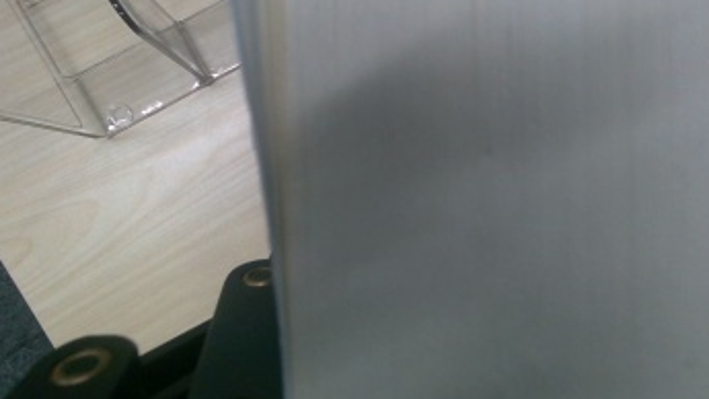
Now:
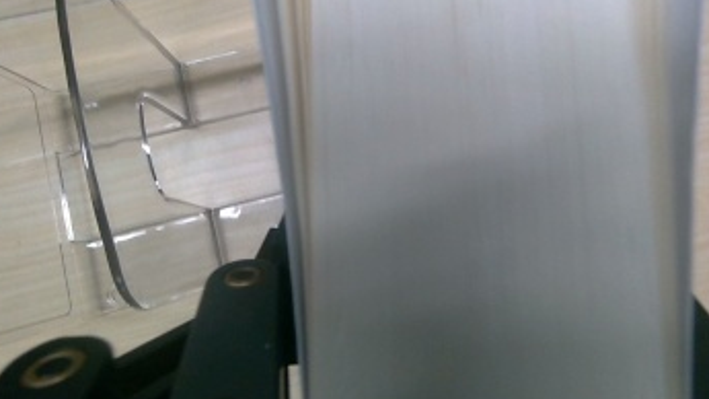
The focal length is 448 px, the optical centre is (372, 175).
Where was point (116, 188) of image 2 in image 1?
[84, 21]
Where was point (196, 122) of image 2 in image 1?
out of view
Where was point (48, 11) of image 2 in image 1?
out of view
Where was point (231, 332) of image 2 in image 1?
on the gripper
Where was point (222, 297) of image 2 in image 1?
on the gripper
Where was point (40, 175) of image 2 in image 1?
[9, 24]
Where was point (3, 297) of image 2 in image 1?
[15, 136]
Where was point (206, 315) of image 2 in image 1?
on the gripper
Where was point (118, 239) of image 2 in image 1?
[100, 65]
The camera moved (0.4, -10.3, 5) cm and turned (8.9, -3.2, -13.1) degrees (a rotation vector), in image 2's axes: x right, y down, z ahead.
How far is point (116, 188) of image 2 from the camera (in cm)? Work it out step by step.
Match in image 1: (84, 21)
Lens distortion: small
Without the rotation = (84, 21) rotated by (-8.9, 3.2, 13.1) degrees = (162, 45)
Disparity in y = 45 - 188 = -143 px
Pixels from centre = 45 - 175 = -130 px
Depth = (focal length * move down - pixels from centre * move ahead) / disparity = (448 * (-10.3) - (-130) * 5) / (-143) = (-4614.4 - (-650)) / (-143) = -3964.4 / (-143) = 27.7 cm
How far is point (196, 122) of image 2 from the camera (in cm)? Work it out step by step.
Match in image 1: out of view, so can't triangulate
Estimated depth ~ 28.1 cm
